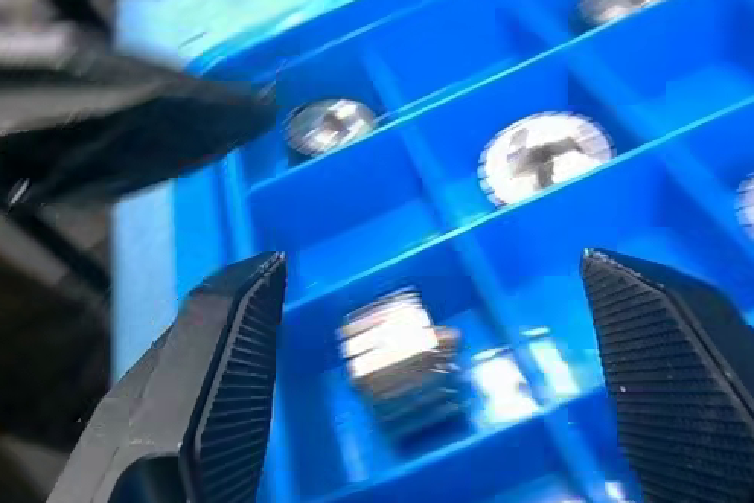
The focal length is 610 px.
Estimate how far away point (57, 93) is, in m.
0.075
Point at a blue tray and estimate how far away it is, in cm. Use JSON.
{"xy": [724, 80], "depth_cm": 19.4}
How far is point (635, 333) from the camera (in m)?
0.086
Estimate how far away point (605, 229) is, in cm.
16.4
